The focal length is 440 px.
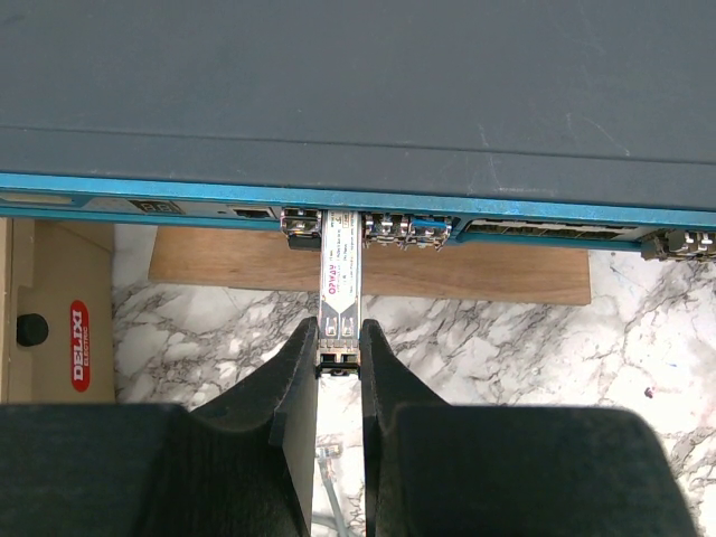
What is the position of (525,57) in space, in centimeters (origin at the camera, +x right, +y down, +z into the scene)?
(5.5, -7.3, 14.7)

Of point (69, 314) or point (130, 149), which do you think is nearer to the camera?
point (130, 149)

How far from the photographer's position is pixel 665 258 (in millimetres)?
161

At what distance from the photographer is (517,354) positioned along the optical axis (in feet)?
1.387

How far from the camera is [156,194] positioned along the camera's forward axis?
0.139m

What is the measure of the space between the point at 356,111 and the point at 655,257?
0.122 m

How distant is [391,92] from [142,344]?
396 millimetres

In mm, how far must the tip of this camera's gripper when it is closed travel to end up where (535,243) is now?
87

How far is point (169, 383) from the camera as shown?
0.429 meters

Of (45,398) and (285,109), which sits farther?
(45,398)

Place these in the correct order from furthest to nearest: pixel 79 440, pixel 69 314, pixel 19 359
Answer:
1. pixel 69 314
2. pixel 19 359
3. pixel 79 440

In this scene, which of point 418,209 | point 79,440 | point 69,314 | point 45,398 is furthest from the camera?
point 69,314

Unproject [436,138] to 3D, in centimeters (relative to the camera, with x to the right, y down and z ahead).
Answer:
(2.4, -4.4, 14.2)

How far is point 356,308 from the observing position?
13.8 centimetres

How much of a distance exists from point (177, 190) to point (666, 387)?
45.9 centimetres

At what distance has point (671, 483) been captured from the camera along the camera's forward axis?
0.104ft

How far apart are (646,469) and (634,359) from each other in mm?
460

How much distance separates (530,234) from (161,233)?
15.54 inches

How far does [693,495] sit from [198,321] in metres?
0.486

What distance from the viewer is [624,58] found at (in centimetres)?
14.7

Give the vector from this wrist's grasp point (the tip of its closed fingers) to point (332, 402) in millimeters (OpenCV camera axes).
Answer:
(-21, 104, 269)

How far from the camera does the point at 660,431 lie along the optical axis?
0.400m

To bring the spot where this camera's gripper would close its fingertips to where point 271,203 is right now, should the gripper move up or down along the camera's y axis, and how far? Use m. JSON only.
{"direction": "up", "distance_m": 0.041}

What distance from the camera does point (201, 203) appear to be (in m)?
0.158

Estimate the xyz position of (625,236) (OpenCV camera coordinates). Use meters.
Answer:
(0.101, -0.014, 0.167)

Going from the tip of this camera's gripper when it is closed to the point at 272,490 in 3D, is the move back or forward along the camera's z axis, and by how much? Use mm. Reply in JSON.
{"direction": "back", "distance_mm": 86}

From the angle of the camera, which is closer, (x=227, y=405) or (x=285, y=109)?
(x=227, y=405)
